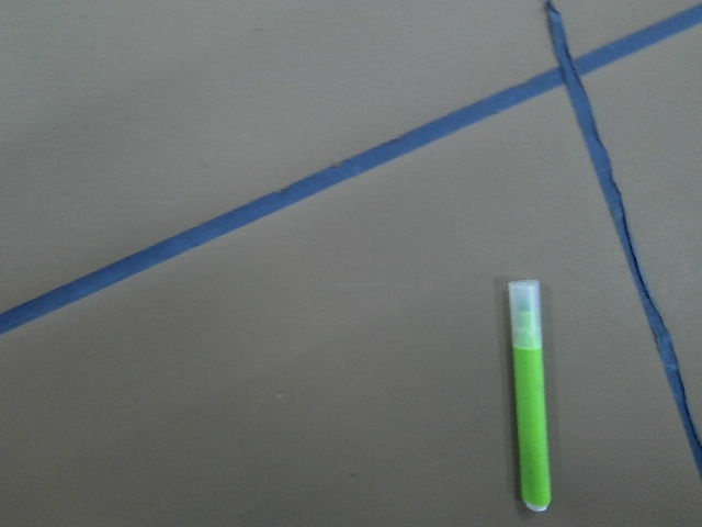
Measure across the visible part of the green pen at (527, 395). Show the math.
Actual size ≈ 1.7 cm
Opposite edges: (513, 396), (545, 395)
Size in the image = √((545 − 513)² + (396 − 395)²) = 32 px
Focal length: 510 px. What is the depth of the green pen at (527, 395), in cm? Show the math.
Depth = focal length × actual size ÷ size in the image = 510 × 1.7 ÷ 32 = 27.1 cm
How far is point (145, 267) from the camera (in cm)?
26.8
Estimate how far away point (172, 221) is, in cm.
26.6
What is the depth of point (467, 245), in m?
0.281
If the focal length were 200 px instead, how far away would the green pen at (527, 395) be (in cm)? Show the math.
Depth = focal length × actual size ÷ size in the image = 200 × 1.7 ÷ 32 = 10.6 cm
